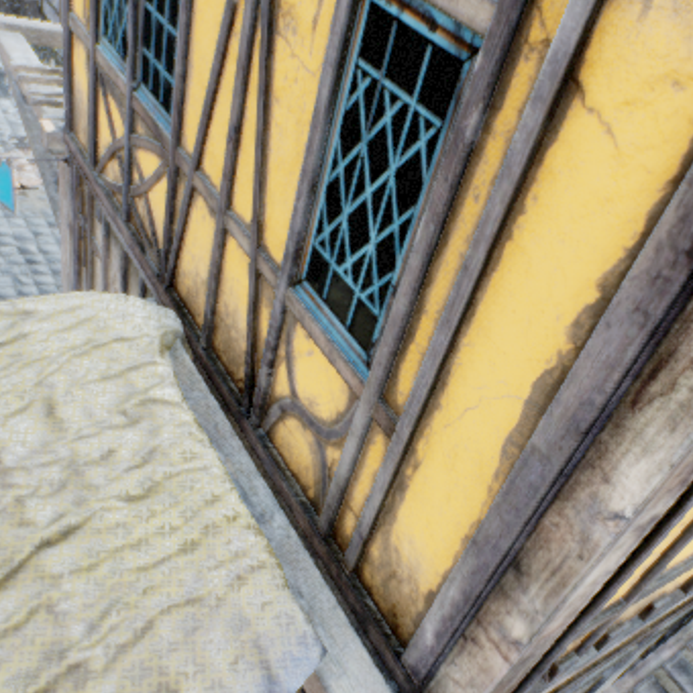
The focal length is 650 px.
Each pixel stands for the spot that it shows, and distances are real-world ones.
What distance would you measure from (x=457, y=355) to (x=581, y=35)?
101 centimetres

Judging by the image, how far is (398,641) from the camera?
9.16 feet

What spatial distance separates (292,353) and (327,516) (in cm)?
82

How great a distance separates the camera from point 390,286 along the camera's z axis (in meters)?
2.54

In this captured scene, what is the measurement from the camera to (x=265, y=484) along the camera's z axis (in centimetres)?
346

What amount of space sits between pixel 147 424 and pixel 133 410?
128 mm

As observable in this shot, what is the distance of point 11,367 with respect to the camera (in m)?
3.59

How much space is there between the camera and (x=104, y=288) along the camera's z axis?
6.04 metres

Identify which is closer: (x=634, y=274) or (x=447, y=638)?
(x=634, y=274)

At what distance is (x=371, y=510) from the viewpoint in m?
2.78

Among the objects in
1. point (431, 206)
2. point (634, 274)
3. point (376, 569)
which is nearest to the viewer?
point (634, 274)

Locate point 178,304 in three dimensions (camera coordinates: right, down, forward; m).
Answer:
(-1.07, -0.24, 4.45)

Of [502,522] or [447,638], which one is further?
[447,638]

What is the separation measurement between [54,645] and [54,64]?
52.4ft

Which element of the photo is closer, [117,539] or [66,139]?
[117,539]

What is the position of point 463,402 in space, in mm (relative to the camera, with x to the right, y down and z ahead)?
(419, 205, 2254)

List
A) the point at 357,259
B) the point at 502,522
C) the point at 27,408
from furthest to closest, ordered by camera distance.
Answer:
1. the point at 27,408
2. the point at 357,259
3. the point at 502,522

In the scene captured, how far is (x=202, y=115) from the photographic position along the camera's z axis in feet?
12.2

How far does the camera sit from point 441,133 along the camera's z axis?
7.25 ft

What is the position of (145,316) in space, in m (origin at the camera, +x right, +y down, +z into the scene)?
(-1.22, -0.15, 4.26)

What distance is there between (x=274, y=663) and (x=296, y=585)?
1.47 feet

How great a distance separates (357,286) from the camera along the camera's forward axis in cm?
273

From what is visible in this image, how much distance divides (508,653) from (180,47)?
3444 millimetres
